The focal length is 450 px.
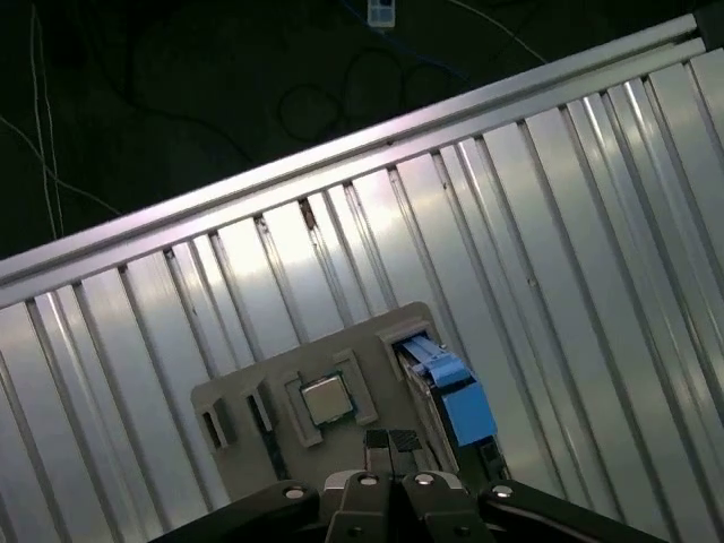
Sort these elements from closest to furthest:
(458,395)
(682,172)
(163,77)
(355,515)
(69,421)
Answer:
(355,515) < (458,395) < (69,421) < (682,172) < (163,77)

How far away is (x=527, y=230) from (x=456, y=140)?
0.098 metres

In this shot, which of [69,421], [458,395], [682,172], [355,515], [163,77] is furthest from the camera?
[163,77]

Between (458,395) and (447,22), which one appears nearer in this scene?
(458,395)

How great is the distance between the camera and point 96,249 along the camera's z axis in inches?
14.71

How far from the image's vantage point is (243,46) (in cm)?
119.5

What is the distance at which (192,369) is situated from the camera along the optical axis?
370 mm

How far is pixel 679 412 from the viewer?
386 mm

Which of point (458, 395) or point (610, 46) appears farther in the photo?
point (610, 46)

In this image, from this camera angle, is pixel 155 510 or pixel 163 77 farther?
pixel 163 77

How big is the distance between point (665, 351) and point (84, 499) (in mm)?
505

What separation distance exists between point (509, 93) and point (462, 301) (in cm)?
18.3

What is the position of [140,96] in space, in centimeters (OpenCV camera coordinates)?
(-58.6, -48.5, 118.5)

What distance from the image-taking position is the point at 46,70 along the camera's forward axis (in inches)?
46.48

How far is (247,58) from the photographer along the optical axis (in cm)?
119.5

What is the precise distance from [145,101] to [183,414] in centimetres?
109.1

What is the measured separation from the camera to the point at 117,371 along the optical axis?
1.204ft

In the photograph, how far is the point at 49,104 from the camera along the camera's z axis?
46.54 inches

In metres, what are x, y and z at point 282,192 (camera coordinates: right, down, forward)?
(-0.065, -0.071, 0.375)

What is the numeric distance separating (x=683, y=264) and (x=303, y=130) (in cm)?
99.8

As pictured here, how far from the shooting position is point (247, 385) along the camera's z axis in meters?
0.362

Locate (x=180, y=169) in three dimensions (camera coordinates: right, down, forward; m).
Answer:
(-0.477, -0.290, 1.185)

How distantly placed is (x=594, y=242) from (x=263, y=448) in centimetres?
32.8
